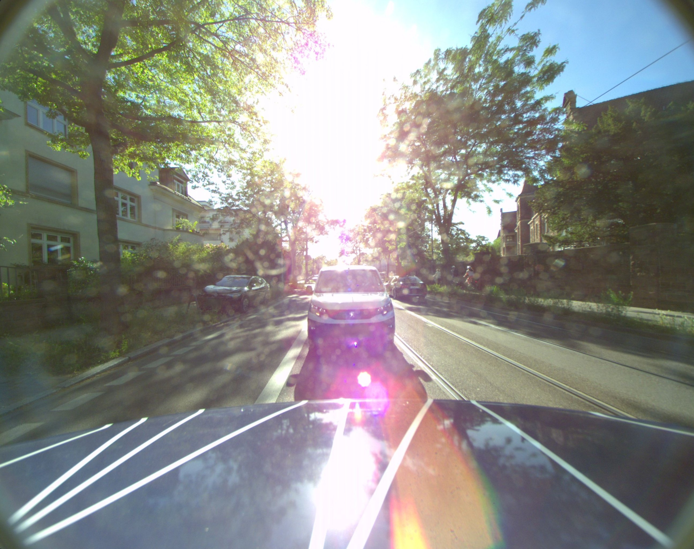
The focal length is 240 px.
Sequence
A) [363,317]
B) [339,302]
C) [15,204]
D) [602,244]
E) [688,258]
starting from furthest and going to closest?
[602,244], [15,204], [688,258], [339,302], [363,317]

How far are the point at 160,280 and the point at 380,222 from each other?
2069 centimetres

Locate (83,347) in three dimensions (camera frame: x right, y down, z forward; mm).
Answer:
(-5422, 1441, 4997)

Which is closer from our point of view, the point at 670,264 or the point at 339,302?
the point at 339,302

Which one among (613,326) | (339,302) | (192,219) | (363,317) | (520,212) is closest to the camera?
(363,317)

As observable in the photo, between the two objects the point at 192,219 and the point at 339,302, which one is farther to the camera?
the point at 192,219

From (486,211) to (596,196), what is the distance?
560 cm

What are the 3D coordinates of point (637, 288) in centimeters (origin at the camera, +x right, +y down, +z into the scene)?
(989, 39, 833)

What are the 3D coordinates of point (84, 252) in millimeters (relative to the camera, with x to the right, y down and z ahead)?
(-13885, -1317, 12813)

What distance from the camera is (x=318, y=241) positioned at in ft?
134

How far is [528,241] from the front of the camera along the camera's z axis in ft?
180

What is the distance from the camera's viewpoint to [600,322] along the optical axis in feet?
21.2

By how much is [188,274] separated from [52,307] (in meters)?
6.50

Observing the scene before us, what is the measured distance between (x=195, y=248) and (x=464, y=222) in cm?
4238

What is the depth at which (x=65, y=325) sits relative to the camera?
737 centimetres

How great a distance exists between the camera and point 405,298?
12.9 meters

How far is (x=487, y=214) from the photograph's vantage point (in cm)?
1745

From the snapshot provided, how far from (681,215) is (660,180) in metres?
2.78

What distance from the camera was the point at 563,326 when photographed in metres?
7.25

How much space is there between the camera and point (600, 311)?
6.43 metres

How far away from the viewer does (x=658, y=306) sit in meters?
7.84

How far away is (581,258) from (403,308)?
775 cm

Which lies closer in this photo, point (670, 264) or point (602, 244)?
point (670, 264)
